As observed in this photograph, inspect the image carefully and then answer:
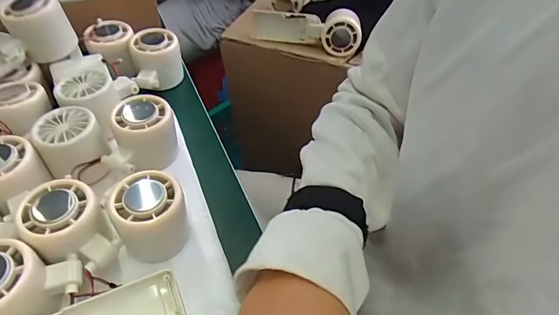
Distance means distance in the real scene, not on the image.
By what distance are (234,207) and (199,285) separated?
7.8 centimetres

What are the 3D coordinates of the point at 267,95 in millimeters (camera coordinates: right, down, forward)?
(-18, -92, 594)

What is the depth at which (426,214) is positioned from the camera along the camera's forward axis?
0.943ft

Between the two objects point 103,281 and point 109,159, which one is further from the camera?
point 109,159

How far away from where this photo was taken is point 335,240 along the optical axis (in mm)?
258

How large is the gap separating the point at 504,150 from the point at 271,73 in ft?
1.366

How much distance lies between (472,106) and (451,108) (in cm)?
1.8

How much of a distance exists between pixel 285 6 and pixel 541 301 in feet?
1.907

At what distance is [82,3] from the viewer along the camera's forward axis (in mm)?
497

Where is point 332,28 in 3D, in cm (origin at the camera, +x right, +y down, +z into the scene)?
(7.5, -18.1, 55.7)

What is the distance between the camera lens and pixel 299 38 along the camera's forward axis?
601mm

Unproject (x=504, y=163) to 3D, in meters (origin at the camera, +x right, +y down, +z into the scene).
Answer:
(0.124, 0.003, 0.218)

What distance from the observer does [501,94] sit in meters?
0.211

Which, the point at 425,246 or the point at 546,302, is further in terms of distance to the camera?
the point at 425,246

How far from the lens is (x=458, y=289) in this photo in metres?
0.276

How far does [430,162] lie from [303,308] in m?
0.130

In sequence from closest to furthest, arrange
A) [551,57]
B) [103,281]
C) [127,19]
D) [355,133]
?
[551,57], [103,281], [355,133], [127,19]

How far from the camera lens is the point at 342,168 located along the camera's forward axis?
31.6 cm

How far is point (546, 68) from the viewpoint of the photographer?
186 mm

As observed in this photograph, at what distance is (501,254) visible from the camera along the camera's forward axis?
220 mm

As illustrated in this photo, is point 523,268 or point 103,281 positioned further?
point 103,281

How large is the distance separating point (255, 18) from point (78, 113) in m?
0.319

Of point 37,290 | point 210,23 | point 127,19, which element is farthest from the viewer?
point 210,23
